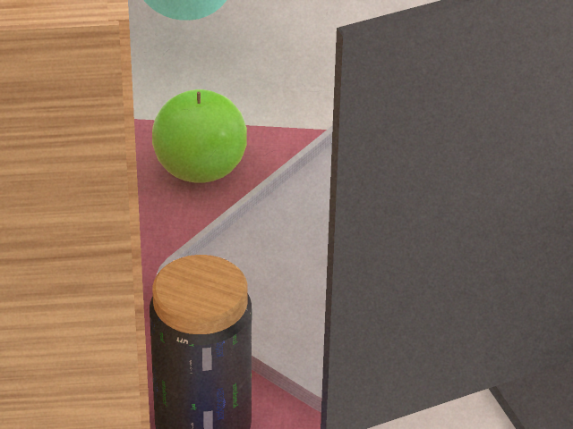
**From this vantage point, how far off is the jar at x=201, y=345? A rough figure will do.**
The jar at x=201, y=345 appears at a camera distance of 1.3 meters.

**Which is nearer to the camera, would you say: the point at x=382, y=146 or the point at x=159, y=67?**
Weighing the point at x=382, y=146 against the point at x=159, y=67 for camera distance, the nearer is the point at x=382, y=146.

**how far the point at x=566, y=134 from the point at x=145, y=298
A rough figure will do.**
The straight-line distance between the point at x=566, y=134 and the point at x=145, y=298 is 0.4 meters.

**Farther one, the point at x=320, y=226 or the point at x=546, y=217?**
From the camera's viewpoint, the farther of the point at x=320, y=226 and the point at x=546, y=217 is the point at x=320, y=226.

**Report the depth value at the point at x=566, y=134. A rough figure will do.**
From the viewpoint of this photo, the point at x=566, y=134 is 1.2 meters away.

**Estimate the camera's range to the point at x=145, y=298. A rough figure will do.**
From where the picture was taken, the point at x=145, y=298 is about 1.4 meters away.

